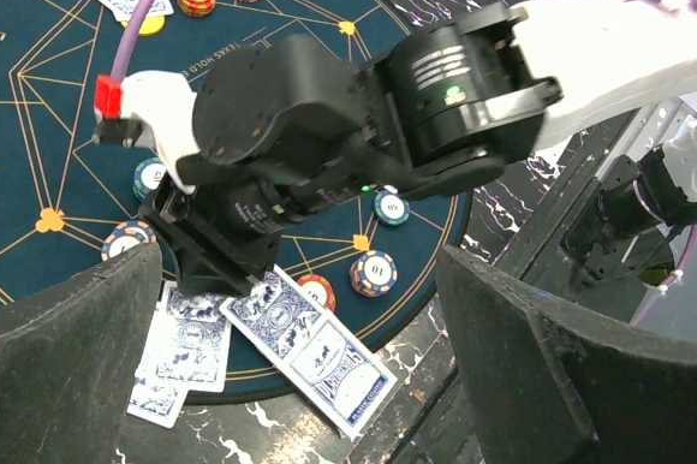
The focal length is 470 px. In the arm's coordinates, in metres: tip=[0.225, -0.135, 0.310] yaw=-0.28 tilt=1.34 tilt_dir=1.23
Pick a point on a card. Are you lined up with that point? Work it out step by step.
Card: at (301, 335)
Spot straight below the gripper: (211, 363)
Offset right in the picture ≈ 0.073 m
Offset up in the picture ≈ 0.023 m
Picture right, in the arm's axes = (cos(yaw), sin(yaw)) = (cos(-0.28), sin(-0.28)) = (0.961, -0.276)
Picture up, in the arm's axes = (-sin(yaw), cos(yaw)) = (0.276, 0.961)
Move = offset right × picture right + offset up × picture up = 0.073 × (0.961, -0.276) + 0.023 × (0.276, 0.961) = (0.077, 0.002) m
Goal = tip + move = (0.225, -0.135) + (0.077, 0.002) = (0.302, -0.133) m
Distance to move = √(0.077² + 0.002²) = 0.077 m
Lined up (within 0.02 m)? 0.077 ≥ 0.02, so no
